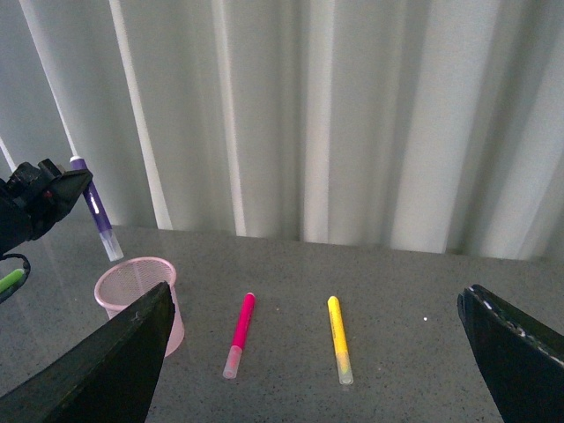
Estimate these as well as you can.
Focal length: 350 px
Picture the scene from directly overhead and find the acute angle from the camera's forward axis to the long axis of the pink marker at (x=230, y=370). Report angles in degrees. 7
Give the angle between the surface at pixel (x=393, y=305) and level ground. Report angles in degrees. 0
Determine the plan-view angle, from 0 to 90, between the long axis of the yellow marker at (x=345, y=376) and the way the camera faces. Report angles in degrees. 0
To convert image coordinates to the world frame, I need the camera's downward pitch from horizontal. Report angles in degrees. 28
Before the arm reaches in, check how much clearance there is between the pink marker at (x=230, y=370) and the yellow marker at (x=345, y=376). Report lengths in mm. 106
